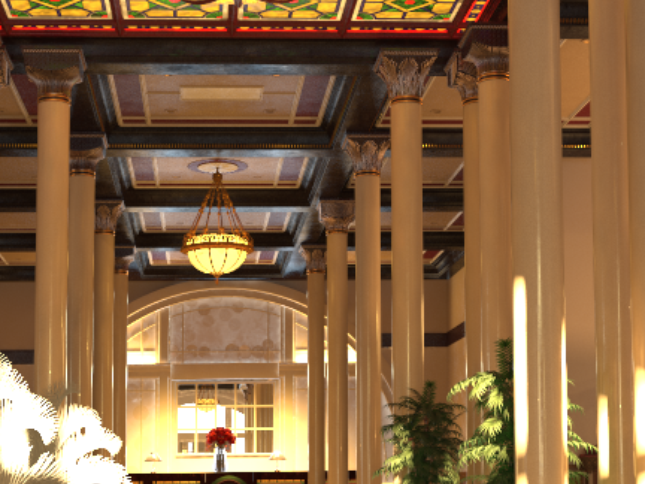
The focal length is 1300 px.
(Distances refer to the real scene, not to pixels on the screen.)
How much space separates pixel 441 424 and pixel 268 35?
4.93 m

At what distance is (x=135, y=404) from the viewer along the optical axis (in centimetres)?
2994

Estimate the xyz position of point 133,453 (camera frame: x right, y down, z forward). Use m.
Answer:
(-4.30, 4.91, 29.73)

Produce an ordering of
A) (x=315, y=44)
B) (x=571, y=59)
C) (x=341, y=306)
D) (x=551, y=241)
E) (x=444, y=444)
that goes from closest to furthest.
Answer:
(x=551, y=241)
(x=444, y=444)
(x=315, y=44)
(x=571, y=59)
(x=341, y=306)

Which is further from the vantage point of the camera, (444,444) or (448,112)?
(448,112)

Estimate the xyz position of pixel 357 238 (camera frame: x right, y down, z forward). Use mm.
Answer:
(496, -33, 18087)

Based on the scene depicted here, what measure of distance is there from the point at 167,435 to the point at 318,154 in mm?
12498

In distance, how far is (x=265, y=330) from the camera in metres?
30.5

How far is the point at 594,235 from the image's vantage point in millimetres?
9914

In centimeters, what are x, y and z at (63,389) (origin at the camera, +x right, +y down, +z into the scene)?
(-271, 156, 1361)

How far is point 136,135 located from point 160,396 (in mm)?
12365

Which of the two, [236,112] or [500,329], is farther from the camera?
[236,112]

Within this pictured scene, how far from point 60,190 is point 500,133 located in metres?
4.80

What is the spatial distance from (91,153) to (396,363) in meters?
5.89

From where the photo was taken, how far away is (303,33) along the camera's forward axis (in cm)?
1505

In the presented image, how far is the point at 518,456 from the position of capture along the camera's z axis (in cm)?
867

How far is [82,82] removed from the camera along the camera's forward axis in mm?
15737

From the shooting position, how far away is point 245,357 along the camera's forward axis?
3037 centimetres

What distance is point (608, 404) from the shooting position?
377 inches

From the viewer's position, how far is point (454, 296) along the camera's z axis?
1190 inches

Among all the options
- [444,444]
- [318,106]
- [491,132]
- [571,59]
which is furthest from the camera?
[318,106]

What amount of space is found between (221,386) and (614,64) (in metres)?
21.2

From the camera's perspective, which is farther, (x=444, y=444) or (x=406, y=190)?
(x=406, y=190)
